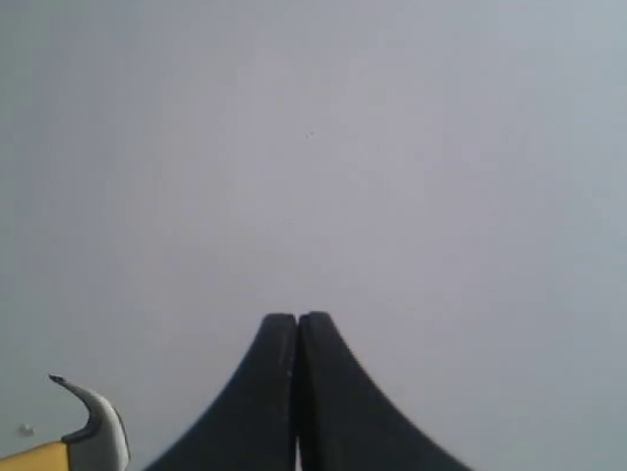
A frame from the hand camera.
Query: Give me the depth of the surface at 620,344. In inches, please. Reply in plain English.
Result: Seen from the camera, the surface at 620,344 lies at a depth of 24.5 in.
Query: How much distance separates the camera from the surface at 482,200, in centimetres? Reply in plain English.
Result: The camera sees the surface at 482,200 at a depth of 64.0 cm.
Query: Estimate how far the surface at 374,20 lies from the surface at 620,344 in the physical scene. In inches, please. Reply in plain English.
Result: Taking depth into account, the surface at 620,344 and the surface at 374,20 are 17.2 in apart.
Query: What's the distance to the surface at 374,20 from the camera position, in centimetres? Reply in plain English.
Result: The surface at 374,20 lies at roughly 65.3 cm from the camera.
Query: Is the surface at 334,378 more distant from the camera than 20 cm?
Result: no
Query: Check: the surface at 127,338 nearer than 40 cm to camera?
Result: no
